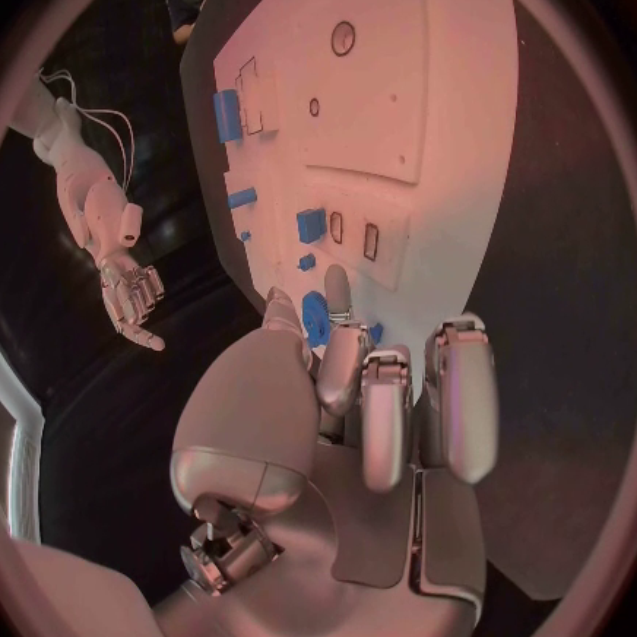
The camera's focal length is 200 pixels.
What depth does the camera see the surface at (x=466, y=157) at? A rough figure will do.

~8 cm

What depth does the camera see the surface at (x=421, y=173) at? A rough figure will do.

~11 cm

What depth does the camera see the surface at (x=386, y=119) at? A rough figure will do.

~10 cm

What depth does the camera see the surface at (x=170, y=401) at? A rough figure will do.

~57 cm

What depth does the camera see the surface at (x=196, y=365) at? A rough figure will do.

~66 cm

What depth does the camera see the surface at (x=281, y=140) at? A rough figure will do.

~18 cm

